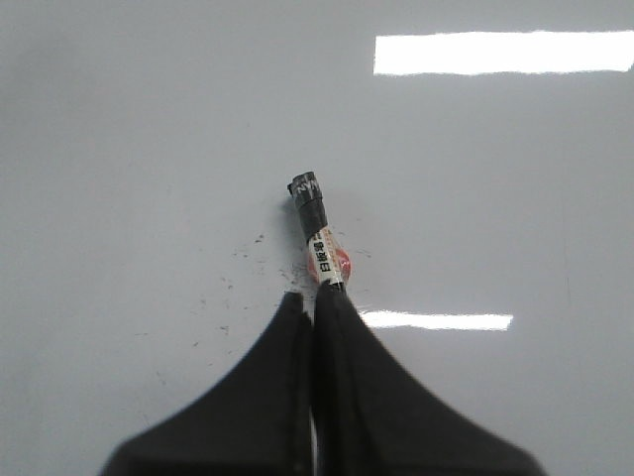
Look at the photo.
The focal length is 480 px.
| pixel x=50, y=442 range from camera | 315 mm |
| the whiteboard near x=150, y=119 observed depth | 372 mm |
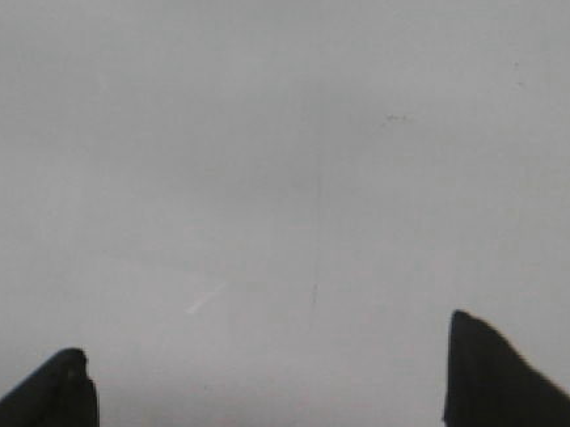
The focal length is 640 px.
| the whiteboard near x=243, y=111 range from camera | 287 mm |
| pixel x=3, y=104 observed depth | 297 mm |
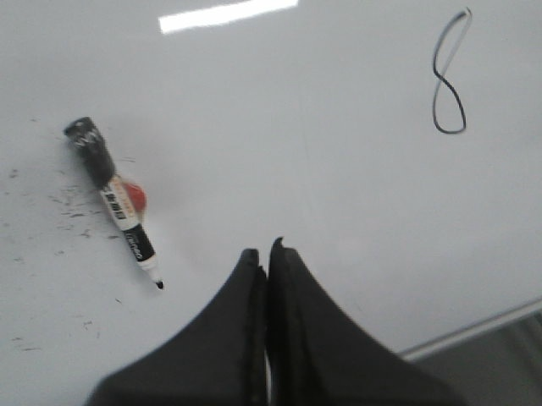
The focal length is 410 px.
| pixel x=292, y=131 range from camera | 343 mm |
| pixel x=5, y=330 observed depth | 326 mm |
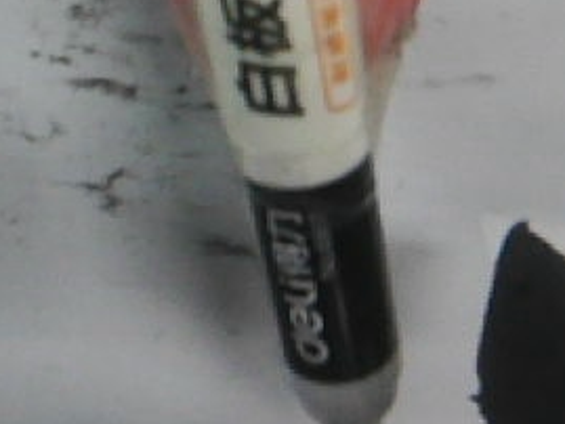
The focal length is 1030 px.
| pixel x=250, y=24 range from camera | 96 mm |
| pixel x=192, y=85 observed depth | 132 mm |
